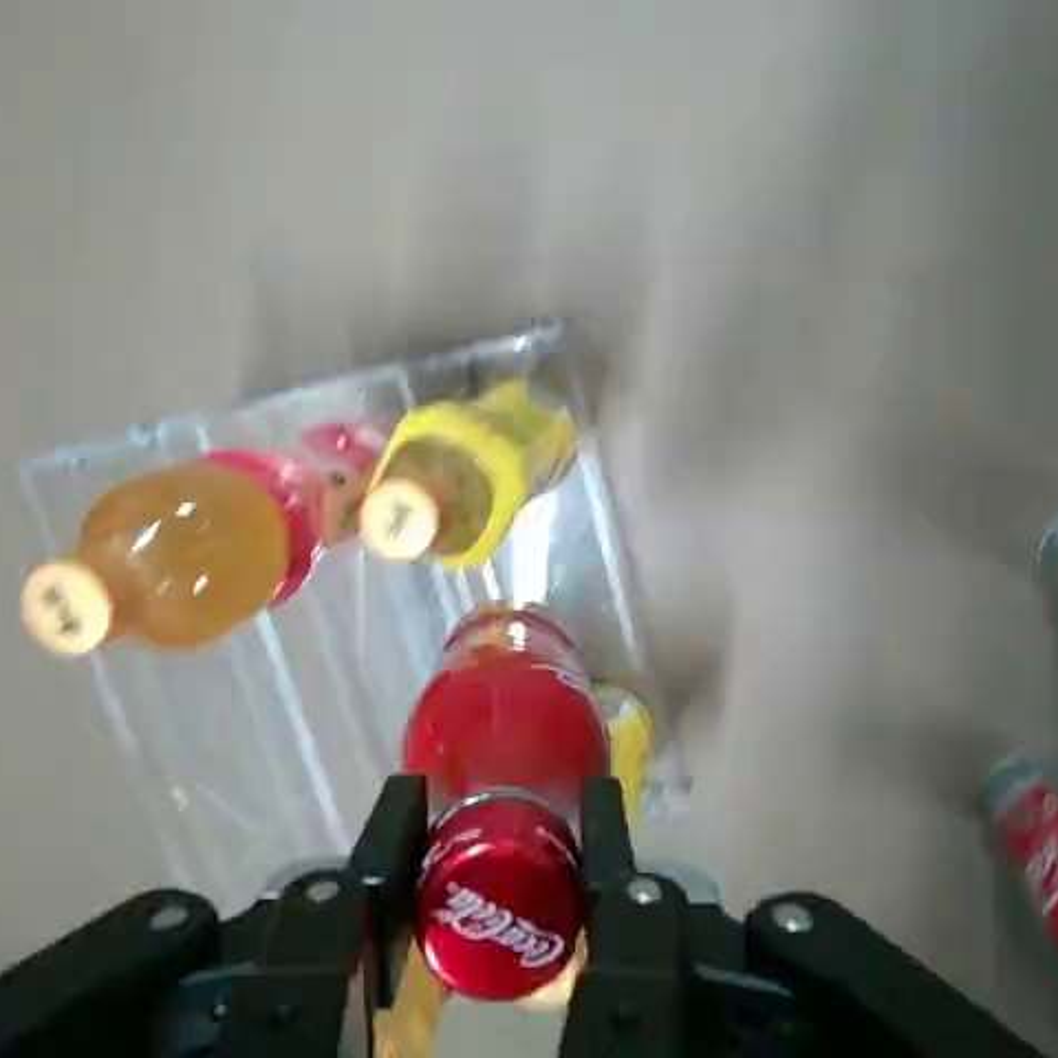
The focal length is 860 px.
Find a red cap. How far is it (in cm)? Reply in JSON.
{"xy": [497, 893], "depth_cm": 12.2}
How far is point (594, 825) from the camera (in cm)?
12.7
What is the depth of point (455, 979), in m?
0.12
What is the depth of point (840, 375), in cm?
47.1
